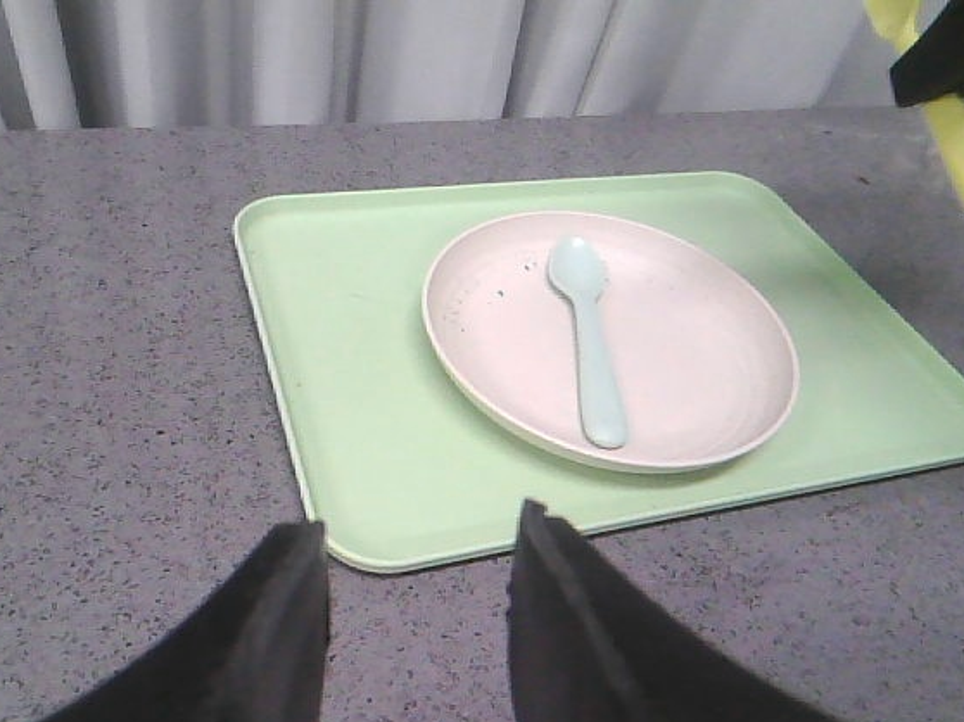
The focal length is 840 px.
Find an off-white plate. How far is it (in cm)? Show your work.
Position in the image: (703, 358)
Edge pixels: (423, 289), (795, 395)
Size in the image = √((795 - 423)² + (395 - 289)²) = 387 px
Actual size ≈ 19.5 cm
Distance from the camera = focal length × actual size / size in the image = 840 × 19.5 / 387 = 42.3 cm
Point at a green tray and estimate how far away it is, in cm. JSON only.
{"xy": [415, 482], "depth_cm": 39.0}
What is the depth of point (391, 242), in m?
0.519
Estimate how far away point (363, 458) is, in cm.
39.6
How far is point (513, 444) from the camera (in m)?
0.413
